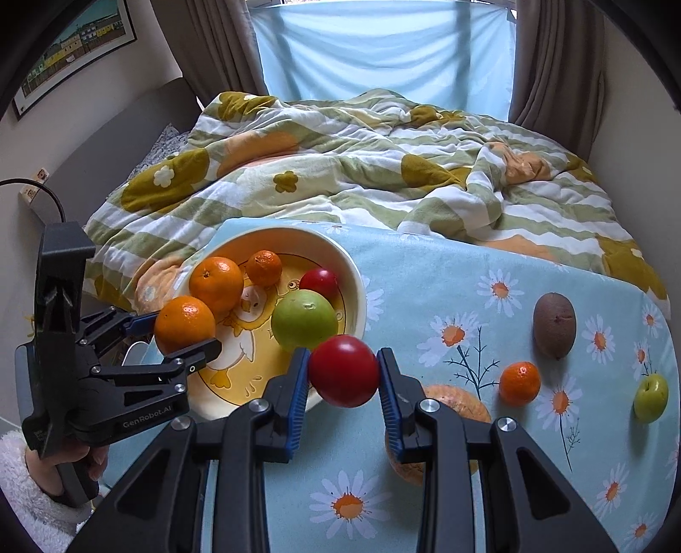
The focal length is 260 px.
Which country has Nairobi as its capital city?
Nairobi is the capital city of Kenya.
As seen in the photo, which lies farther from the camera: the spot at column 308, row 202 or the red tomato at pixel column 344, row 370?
The spot at column 308, row 202.
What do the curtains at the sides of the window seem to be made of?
They seem to be made of fabric.
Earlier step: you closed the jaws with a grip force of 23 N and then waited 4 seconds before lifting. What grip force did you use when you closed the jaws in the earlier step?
23 N
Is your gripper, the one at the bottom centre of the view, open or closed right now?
My gripper is partly open, with its jaws on either side of a round red object.
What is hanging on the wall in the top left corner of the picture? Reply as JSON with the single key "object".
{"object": "framed picture"}
